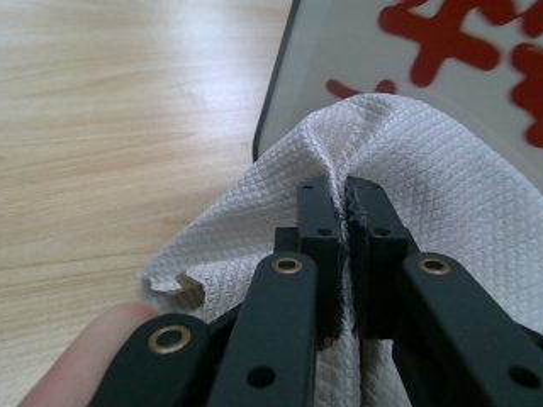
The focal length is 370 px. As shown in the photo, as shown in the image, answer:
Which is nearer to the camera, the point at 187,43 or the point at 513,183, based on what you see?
the point at 513,183

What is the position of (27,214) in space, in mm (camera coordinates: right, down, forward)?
(-105, 5, 166)

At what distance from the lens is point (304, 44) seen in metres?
0.14

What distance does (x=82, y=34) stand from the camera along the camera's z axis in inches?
10.29

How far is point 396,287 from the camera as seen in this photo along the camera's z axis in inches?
2.93

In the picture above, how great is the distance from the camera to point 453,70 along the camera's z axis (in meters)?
0.12

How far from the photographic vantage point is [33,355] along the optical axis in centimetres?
13.1

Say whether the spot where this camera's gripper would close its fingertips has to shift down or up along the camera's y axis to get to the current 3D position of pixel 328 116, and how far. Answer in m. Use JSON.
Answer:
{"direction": "up", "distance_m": 0.032}

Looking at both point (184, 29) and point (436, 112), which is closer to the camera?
point (436, 112)

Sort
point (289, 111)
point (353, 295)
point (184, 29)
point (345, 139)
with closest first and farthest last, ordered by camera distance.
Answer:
point (353, 295) < point (345, 139) < point (289, 111) < point (184, 29)

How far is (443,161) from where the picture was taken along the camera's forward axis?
9.9 centimetres

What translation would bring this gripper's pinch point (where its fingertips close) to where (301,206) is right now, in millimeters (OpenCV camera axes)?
(-12, -6, -23)

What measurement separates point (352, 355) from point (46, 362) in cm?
10.9

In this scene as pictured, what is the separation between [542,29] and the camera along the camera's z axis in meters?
0.10

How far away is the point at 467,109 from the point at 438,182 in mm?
37

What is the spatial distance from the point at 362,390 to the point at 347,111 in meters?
0.07

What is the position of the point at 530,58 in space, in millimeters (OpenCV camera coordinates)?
(80, -45, 106)

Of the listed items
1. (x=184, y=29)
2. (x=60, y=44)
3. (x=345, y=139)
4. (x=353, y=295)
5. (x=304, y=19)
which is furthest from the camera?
(x=184, y=29)

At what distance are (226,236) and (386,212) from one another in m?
0.05

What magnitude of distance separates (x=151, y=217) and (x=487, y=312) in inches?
5.73

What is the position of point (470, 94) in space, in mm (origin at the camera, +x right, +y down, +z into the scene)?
(65, -36, 115)

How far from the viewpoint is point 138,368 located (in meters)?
0.06

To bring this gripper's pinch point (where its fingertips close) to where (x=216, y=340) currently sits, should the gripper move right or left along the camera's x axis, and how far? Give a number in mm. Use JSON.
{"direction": "left", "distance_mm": 29}

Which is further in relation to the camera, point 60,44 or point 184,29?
point 184,29

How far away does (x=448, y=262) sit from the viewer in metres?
0.07

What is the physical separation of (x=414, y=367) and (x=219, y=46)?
261mm

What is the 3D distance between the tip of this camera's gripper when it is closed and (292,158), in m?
0.03
